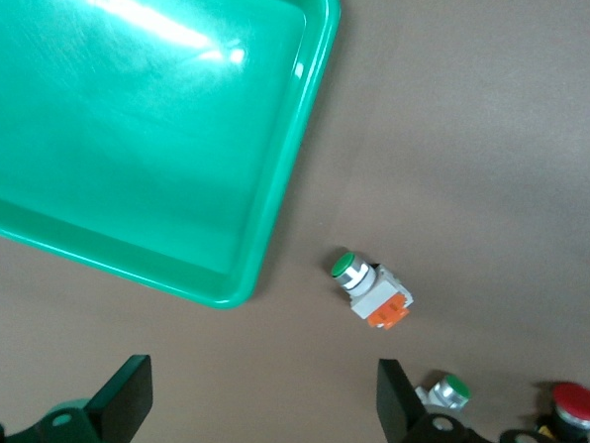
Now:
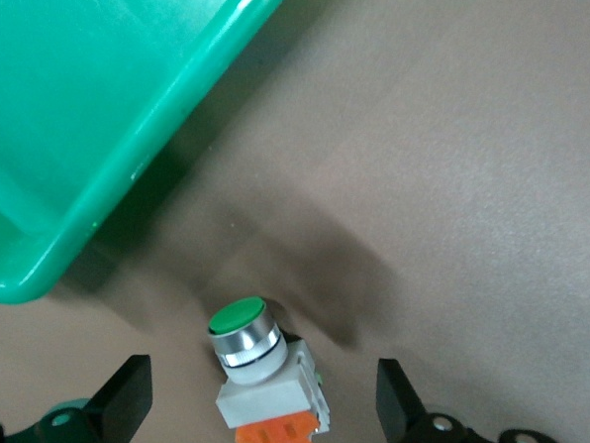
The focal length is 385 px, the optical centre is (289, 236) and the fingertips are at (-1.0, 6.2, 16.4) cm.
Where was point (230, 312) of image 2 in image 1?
[339, 264]
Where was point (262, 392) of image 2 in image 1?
[371, 294]
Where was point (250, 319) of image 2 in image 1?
[350, 263]
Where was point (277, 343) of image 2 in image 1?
[368, 269]
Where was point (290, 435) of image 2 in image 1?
[394, 309]
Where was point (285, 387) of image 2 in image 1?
[381, 286]
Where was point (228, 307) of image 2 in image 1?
[337, 262]
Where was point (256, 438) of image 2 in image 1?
[379, 318]
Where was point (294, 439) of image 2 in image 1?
[397, 310]
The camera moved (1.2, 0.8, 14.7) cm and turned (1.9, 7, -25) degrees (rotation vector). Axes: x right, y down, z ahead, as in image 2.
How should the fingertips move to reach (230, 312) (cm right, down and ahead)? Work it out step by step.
Same point in image 1: (339, 264)
Lens distortion: small
Corrected for the turn = (339, 264) rotated by (-1.9, -7, 25) degrees = (274, 285)
Parallax in x = 274 − 230 = 44 px
Pixels from centre = 274 − 289 = -15 px
Depth = (focal length × move right − pixels from centre × move ahead) ÷ parallax = (385 × 1.2 − (-15) × 14.7) ÷ 44 = (462 − (-220.5)) ÷ 44 = 682.5 ÷ 44 = 15.5 cm
Right of the camera = (x − centre x) × depth ÷ focal length = (230 − 289) × 15.5 ÷ 385 = -2.4 cm
Down from the camera = (y − centre y) × depth ÷ focal length = (312 − 236) × 15.5 ÷ 385 = 3.1 cm
From the fingertips = (right, down, depth) − fingertips = (-2.4, 3.1, 15.5) − (-1.0, 6.2, 16.4) = (-1.4, -3.1, -0.9) cm
Would the fingertips close on that exact spot? no
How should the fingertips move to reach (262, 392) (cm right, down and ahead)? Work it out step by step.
Same point in image 1: (371, 294)
Lens distortion: small
Corrected for the turn = (371, 294) rotated by (-1.9, -7, 25) degrees = (290, 325)
Parallax in y = 325 − 392 = -67 px
Pixels from centre = 325 − 236 = 89 px
Depth = (focal length × move down − pixels from centre × move ahead) ÷ parallax = (385 × 0.8 − 89 × 14.7) ÷ (-67) = (308 − 1308.3) ÷ (-67) = -1000.3 ÷ (-67) = 14.9 cm
Right of the camera = (x − centre x) × depth ÷ focal length = (262 − 289) × 14.9 ÷ 385 = -1.0 cm
Down from the camera = (y − centre y) × depth ÷ focal length = (392 − 236) × 14.9 ÷ 385 = 6.0 cm
From the fingertips = (right, down, depth) − fingertips = (-1.0, 6.0, 14.9) − (-1.0, 6.2, 16.4) = (0.0, -0.2, -1.5) cm
Would the fingertips close on that exact spot? yes
